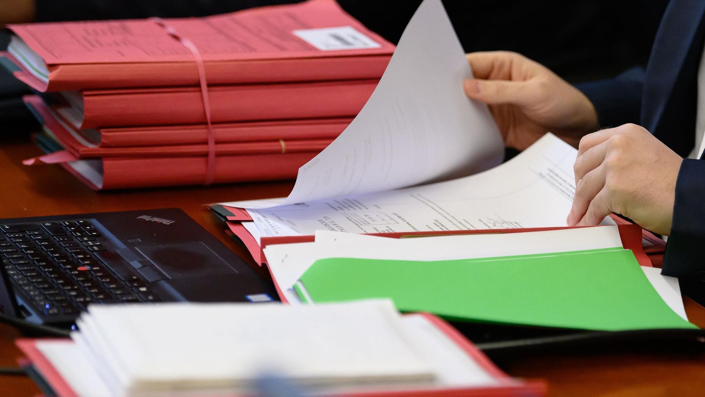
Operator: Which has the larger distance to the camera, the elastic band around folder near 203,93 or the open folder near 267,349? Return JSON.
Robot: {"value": "elastic band around folder"}
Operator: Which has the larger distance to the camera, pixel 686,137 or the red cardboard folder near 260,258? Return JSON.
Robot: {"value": "pixel 686,137"}
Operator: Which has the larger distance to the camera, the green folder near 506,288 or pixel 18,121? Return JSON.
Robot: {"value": "pixel 18,121"}
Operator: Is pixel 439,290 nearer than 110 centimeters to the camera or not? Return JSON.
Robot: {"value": true}
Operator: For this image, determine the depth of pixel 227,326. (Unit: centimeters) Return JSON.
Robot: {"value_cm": 62.0}
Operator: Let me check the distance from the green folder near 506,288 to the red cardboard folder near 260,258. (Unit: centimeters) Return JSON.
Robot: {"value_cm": 18.1}
